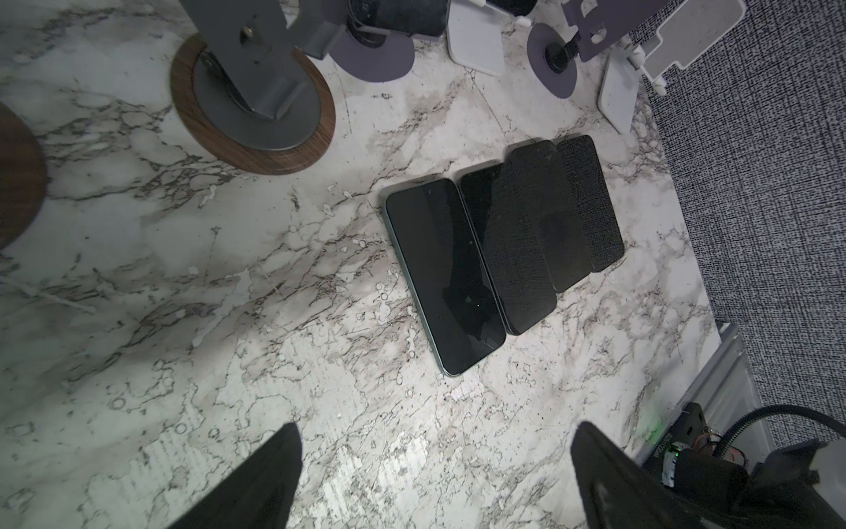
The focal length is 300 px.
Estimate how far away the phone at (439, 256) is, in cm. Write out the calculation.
True size ≈ 14.4 cm
Edges: (414, 186), (478, 361)
Size in pixels = √((478 - 414)² + (361 - 186)²) = 186 px
Depth = focal length × true size / size in pixels = 300 × 14.4 / 186 = 23.2 cm
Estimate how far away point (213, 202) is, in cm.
18.1
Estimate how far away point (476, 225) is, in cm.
26.3
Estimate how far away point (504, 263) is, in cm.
27.4
